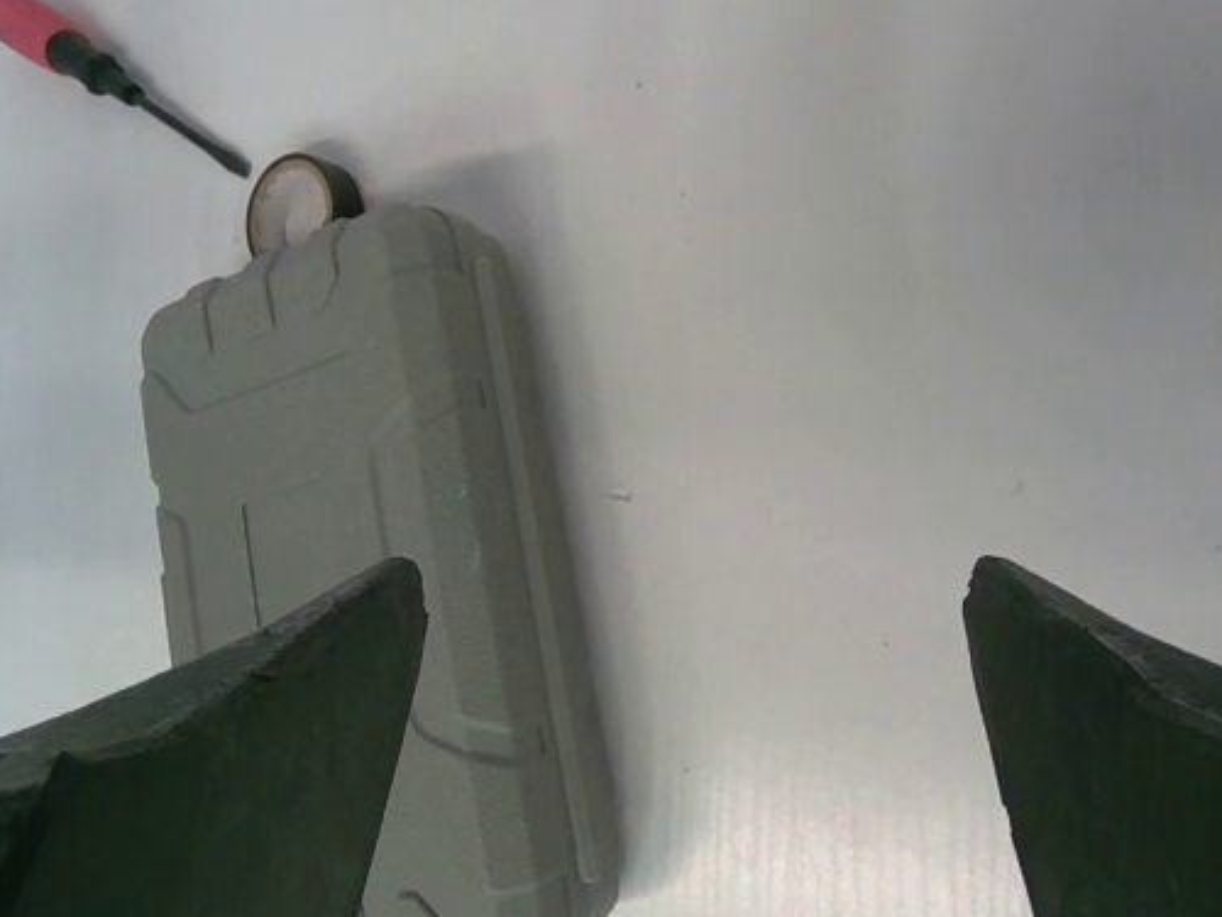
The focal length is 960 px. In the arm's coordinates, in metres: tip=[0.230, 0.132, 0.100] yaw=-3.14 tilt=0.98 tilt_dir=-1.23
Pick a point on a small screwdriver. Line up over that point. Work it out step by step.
Small screwdriver: at (15, 15)
Going straight down, the gripper lands at: (866, 538)
Offset right in the image ≈ -0.329 m
Offset up in the image ≈ 0.191 m
Image right, in the arm's axes = (cos(yaw), sin(yaw)) = (cos(-3.14), sin(-3.14)) = (-1.000, -0.002)
Image up, in the arm's axes = (-sin(yaw), cos(yaw)) = (0.002, -1.000)
Move = offset right * image right + offset up * image up = -0.329 * (-1.000, -0.002) + 0.191 * (0.002, -1.000) = (0.329, -0.190) m
New position = tip + move = (0.230, 0.132) + (0.329, -0.190) = (0.559, -0.058) m
Length of the move = sqrt(0.329^2 + (-0.190)^2) = 0.380 m
Lined up before the move (within 0.02 m)? 0.380 >= 0.02, so no
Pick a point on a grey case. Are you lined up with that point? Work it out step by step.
Grey case: at (340, 392)
Going straight down, the gripper lands at: (866, 538)
Offset right in the image ≈ -0.127 m
Offset up in the image ≈ 0.036 m
Image right, in the arm's axes = (cos(yaw), sin(yaw)) = (cos(-3.14), sin(-3.14)) = (-1.000, -0.002)
Image up, in the arm's axes = (-sin(yaw), cos(yaw)) = (0.002, -1.000)
Move = offset right * image right + offset up * image up = -0.127 * (-1.000, -0.002) + 0.036 * (0.002, -1.000) = (0.127, -0.036) m
New position = tip + move = (0.230, 0.132) + (0.127, -0.036) = (0.357, 0.096) m
Length of the move = sqrt(0.127^2 + (-0.036)^2) = 0.132 m
Lined up (within 0.02 m)? 0.132 >= 0.02, so no
